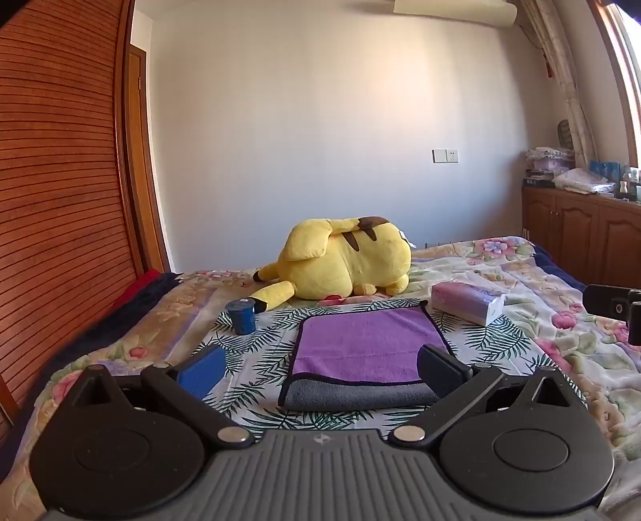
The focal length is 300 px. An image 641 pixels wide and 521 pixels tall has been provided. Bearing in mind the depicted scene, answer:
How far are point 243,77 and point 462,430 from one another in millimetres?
1999

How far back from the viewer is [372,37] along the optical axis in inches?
54.58

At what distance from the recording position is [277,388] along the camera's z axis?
0.43 metres

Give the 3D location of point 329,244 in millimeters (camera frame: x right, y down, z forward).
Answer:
(15, -91, 803)

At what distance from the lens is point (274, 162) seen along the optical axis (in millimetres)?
1677

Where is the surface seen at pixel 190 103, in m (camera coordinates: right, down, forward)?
(-0.861, -1.124, 1.550)

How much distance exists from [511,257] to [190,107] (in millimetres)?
1951

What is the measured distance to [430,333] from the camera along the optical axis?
536 millimetres

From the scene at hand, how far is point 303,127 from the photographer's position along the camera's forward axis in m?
1.60

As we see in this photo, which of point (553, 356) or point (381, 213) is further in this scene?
point (381, 213)

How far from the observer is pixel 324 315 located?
0.67 m

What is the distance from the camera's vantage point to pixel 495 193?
1643mm

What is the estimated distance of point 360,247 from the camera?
0.80 meters

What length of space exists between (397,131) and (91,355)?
1778 millimetres

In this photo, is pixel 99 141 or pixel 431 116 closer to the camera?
pixel 99 141

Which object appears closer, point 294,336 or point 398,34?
point 294,336

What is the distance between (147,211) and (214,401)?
5.435 ft

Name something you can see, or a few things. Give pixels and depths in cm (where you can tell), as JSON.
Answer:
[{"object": "wooden wardrobe", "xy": [60, 200]}, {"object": "purple towel", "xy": [367, 345], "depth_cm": 53.3}, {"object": "tissue pack", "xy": [467, 301], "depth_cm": 56.1}, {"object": "yellow plush toy", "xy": [341, 261], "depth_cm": 79.8}, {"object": "blue cup", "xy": [240, 317], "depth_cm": 60.8}]
